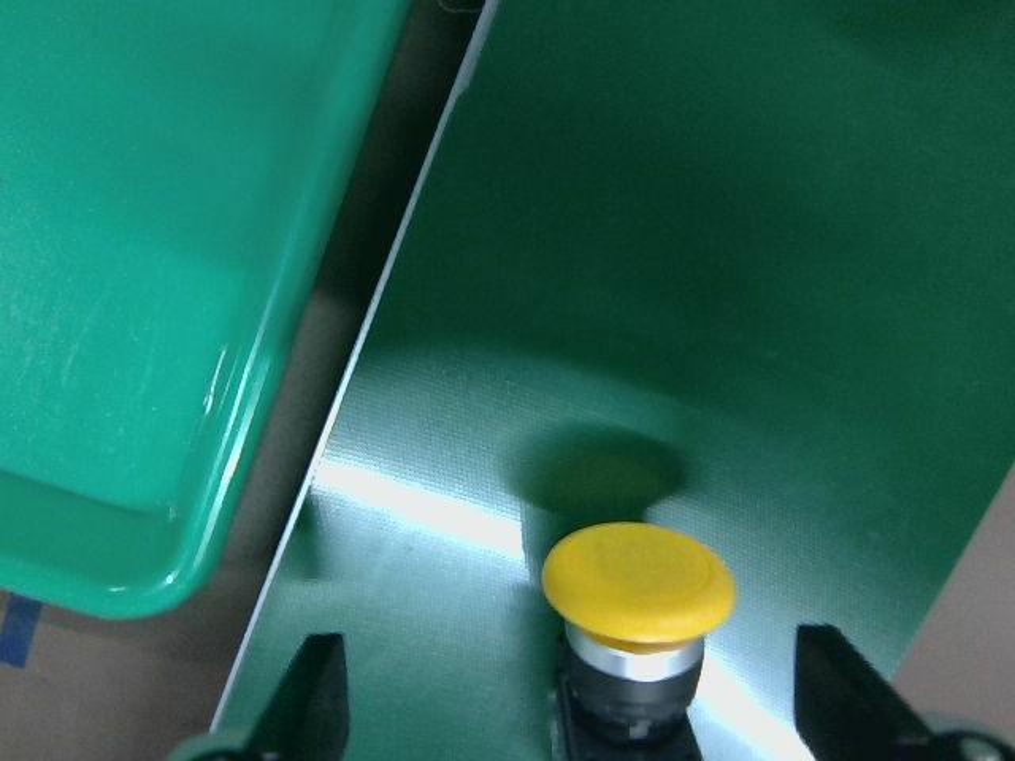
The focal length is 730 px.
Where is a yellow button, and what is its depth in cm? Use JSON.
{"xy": [631, 582], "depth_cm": 14.3}
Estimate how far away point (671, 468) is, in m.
0.165
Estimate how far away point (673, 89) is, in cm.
14.6
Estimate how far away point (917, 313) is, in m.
0.160
